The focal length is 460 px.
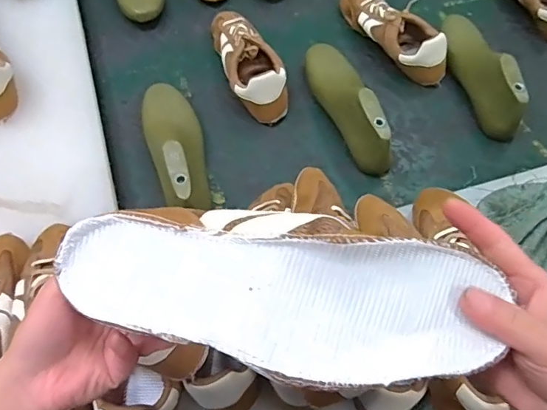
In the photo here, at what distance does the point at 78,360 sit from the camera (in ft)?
0.99

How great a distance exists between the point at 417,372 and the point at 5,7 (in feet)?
3.05

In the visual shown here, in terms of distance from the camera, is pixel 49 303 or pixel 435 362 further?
pixel 49 303

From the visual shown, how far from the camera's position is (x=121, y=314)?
0.869ft

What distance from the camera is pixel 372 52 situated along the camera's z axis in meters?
0.88

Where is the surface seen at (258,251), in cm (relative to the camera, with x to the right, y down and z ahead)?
(-0.8, 2.7, 26.1)

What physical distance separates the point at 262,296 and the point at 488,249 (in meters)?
0.14

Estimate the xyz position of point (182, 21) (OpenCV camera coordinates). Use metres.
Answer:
(-0.177, -0.357, 0.919)

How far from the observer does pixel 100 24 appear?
2.922 feet

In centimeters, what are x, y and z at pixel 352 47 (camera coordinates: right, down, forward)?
(15.0, -29.5, 88.5)

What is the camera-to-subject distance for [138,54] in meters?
0.86

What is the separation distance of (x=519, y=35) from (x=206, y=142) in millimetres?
644

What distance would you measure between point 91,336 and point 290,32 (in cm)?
74.3

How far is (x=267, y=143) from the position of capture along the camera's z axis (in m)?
0.77

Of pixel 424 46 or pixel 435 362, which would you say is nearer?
pixel 435 362

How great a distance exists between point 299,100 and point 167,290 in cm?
60.7

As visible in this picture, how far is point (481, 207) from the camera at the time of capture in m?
0.63

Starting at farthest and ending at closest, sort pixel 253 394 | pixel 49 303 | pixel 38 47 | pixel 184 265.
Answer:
1. pixel 38 47
2. pixel 253 394
3. pixel 49 303
4. pixel 184 265

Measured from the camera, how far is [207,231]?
0.878 feet

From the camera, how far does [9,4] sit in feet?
2.79

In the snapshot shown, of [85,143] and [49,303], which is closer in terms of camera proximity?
[49,303]

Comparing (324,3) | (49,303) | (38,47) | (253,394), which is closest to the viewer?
(49,303)

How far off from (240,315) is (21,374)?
5.88 inches
